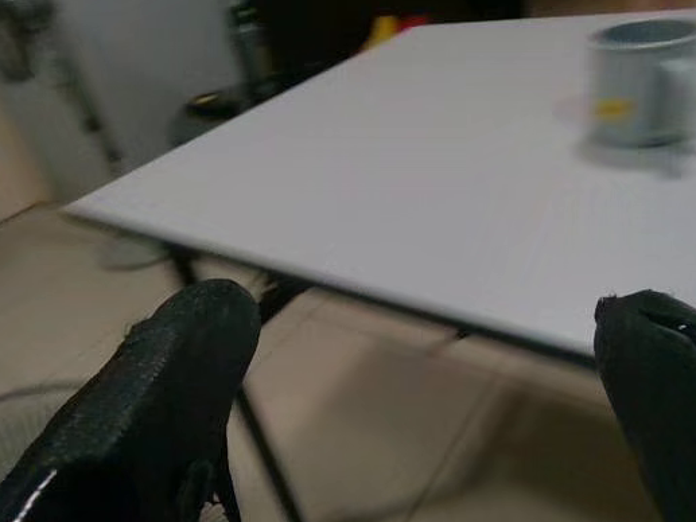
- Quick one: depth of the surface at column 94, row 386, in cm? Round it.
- It's 7 centimetres away.
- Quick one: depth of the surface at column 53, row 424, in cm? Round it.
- It's 6 centimetres away.
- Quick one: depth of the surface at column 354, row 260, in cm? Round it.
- It's 37 centimetres away.
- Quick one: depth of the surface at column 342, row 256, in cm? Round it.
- It's 38 centimetres away.
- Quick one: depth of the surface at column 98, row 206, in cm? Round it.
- It's 56 centimetres away.
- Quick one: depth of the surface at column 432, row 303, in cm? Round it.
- It's 31 centimetres away.
